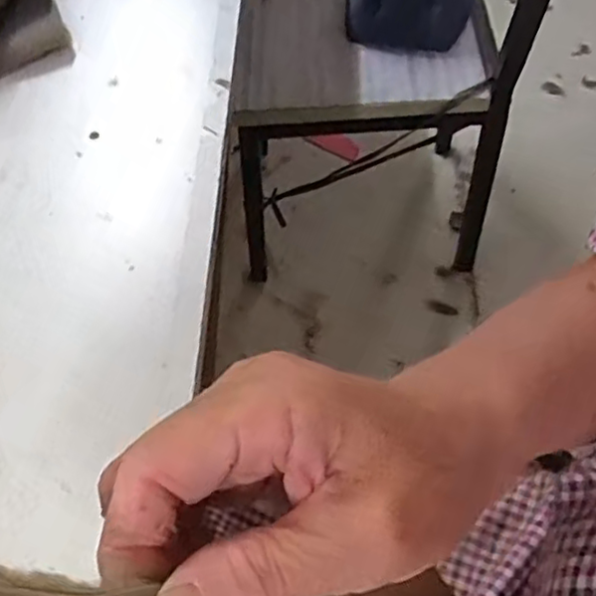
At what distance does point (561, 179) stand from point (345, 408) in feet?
4.45

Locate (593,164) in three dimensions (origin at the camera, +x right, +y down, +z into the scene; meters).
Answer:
(0.601, -0.272, 1.451)

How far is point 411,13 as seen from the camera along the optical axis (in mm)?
1016

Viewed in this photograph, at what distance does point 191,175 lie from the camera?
0.50 meters

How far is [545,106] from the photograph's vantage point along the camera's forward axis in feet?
5.01

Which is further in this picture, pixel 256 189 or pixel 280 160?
pixel 280 160

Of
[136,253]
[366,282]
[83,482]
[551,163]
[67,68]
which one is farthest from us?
[551,163]

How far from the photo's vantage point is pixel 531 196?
4.540 feet

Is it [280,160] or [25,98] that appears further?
[280,160]

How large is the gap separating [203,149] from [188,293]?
0.13 metres

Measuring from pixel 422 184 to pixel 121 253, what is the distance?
0.99 metres

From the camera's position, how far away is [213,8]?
61.3 centimetres

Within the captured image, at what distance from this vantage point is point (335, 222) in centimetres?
130.2

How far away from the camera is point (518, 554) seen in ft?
1.46

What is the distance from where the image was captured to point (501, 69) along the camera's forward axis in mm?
969

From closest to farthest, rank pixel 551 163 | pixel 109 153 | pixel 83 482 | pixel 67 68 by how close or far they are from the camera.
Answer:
pixel 83 482
pixel 109 153
pixel 67 68
pixel 551 163

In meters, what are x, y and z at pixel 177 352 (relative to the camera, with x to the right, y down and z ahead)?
(-0.074, 0.033, 0.417)

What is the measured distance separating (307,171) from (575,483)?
3.913 ft

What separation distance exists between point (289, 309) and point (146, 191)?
2.487ft

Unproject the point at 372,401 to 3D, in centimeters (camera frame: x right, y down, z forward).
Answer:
(2.0, 2.9, 19.3)

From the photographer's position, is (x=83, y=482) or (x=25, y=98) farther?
(x=25, y=98)

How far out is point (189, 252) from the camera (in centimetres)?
46.4

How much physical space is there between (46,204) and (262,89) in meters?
0.53
